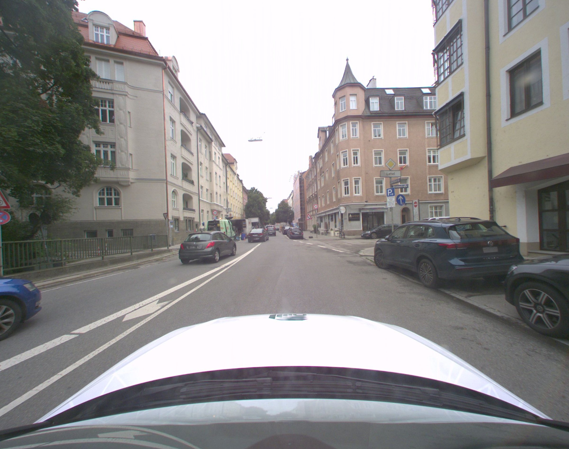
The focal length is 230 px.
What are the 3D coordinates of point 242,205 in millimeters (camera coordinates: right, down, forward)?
(-13999, -6300, 76094)

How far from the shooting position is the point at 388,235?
7.70 metres

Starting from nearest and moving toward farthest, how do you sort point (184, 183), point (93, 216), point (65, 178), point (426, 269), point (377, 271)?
1. point (426, 269)
2. point (377, 271)
3. point (65, 178)
4. point (93, 216)
5. point (184, 183)

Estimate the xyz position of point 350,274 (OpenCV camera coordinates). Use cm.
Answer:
(209, 155, 718)

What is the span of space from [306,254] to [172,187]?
1898 cm

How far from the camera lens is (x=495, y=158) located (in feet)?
30.4

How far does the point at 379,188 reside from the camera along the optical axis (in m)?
27.5

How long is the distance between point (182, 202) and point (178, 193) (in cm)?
131

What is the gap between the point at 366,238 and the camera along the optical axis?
24.1 meters

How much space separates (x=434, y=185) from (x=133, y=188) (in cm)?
3308

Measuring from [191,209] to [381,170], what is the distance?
84.7 ft

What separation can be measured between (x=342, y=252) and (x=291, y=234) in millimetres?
15372

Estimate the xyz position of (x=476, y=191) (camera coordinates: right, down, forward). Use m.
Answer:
(8.53, -1.44, 10.22)

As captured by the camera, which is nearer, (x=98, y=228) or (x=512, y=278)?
(x=512, y=278)

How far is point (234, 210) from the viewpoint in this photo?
6268 cm

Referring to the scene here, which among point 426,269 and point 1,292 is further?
point 426,269

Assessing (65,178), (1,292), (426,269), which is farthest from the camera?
(65,178)

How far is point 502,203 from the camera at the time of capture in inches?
357

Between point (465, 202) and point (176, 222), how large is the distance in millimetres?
25447

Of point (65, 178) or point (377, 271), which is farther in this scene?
point (65, 178)

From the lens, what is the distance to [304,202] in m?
64.3

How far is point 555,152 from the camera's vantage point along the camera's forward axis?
23.8 ft

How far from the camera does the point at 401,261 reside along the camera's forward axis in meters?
6.84
